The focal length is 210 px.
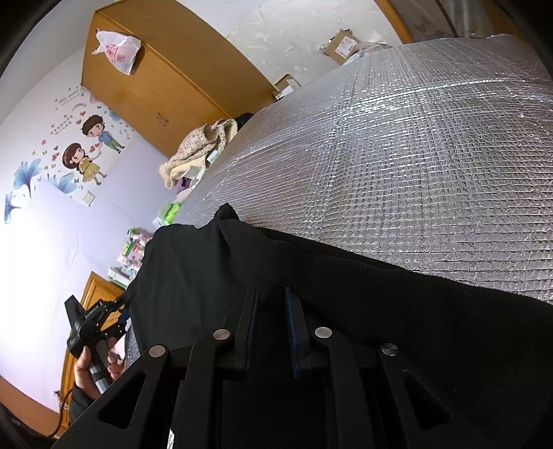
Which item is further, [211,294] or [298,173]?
[298,173]

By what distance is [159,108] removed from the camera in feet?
3.37

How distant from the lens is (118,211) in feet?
4.13

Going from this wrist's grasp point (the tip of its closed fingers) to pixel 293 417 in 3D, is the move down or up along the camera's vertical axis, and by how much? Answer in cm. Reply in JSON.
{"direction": "down", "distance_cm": 5.3}

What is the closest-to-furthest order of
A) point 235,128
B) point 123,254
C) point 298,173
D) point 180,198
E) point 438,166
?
point 438,166
point 298,173
point 235,128
point 180,198
point 123,254

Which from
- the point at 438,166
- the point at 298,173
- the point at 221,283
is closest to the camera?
the point at 438,166

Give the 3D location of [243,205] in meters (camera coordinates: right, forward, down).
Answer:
(-0.038, 0.246, -0.038)

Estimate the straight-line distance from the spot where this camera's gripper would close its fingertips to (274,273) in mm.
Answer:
15

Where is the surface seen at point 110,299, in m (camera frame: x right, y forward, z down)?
(-1.065, 1.029, 0.402)

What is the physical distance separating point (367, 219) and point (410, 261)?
4.1 cm

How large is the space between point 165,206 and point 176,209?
75 mm

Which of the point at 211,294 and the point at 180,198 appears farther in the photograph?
the point at 180,198

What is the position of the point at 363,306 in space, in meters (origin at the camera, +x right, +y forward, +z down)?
(0.042, 0.093, 0.033)

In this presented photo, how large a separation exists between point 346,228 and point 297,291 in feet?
0.16

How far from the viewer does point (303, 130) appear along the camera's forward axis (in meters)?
0.26

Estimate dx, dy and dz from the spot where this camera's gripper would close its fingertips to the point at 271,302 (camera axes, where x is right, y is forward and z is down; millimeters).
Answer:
(-4, -7, 2)

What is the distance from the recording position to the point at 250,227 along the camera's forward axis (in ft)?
0.55

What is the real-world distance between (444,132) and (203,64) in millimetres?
1296

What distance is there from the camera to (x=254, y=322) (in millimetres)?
85

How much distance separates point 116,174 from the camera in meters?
1.24

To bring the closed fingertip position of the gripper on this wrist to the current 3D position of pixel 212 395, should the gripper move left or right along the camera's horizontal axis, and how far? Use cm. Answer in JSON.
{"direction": "left", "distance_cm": 1.9}

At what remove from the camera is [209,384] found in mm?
50

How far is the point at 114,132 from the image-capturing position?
3.888 feet

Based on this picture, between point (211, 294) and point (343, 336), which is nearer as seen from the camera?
point (343, 336)

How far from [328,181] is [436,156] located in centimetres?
9.0

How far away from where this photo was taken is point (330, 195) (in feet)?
0.51

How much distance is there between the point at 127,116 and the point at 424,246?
73.83 inches
